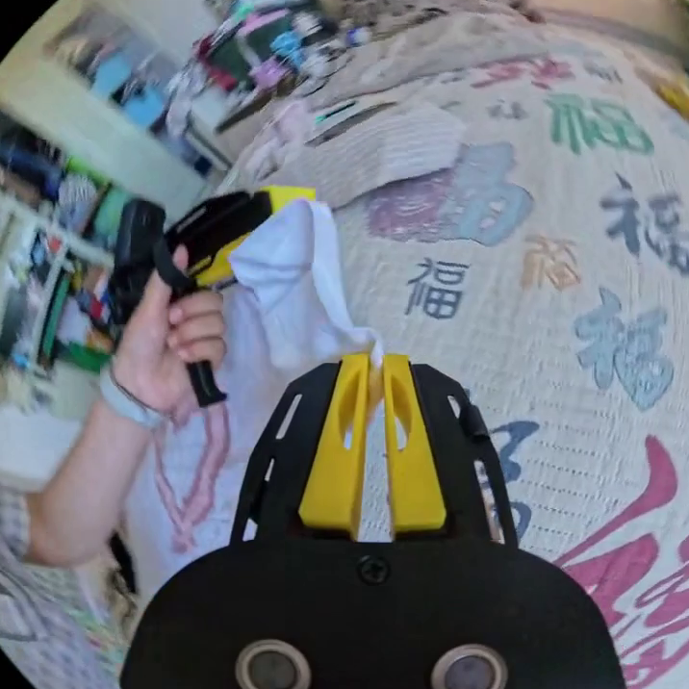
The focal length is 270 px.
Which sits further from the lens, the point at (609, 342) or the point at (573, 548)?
Farther: the point at (609, 342)
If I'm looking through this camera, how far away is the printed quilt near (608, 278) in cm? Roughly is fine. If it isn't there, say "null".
14 cm or so.
